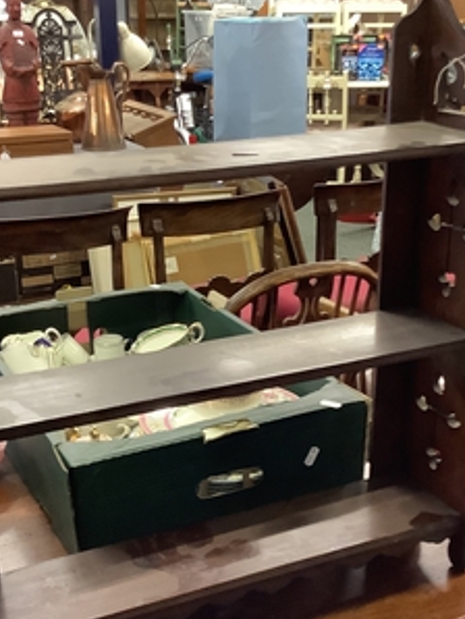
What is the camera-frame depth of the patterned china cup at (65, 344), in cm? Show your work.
Edges: (47, 329), (88, 361)
Actual span parallel to the image plane ~ 8.1 cm
Span in the image = sqrt((88 - 47)**2 + (361 - 329)**2) = 52 px
Focal length ~ 890 px
Depth = focal length * actual span / span in the image = 890 * 8.1 / 52 = 138.6 cm
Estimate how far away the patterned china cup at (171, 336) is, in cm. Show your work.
Edges: (129, 346), (204, 329)
Actual span parallel to the image plane ~ 12.0 cm
Span in the image = sqrt((204 - 129)**2 + (346 - 329)**2) = 77 px
Depth = focal length * actual span / span in the image = 890 * 12.0 / 77 = 138.7 cm
